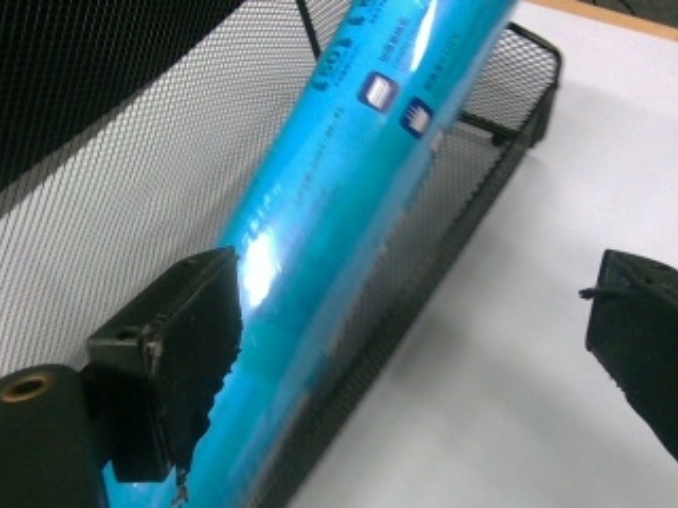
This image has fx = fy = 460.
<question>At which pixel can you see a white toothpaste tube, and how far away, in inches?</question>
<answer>This photo doesn't show any white toothpaste tube.</answer>
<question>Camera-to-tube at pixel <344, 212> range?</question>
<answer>The distance between the camera and the tube at pixel <344, 212> comes out to 6.4 inches.</answer>
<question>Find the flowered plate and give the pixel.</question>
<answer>I can't find the flowered plate in this picture.</answer>
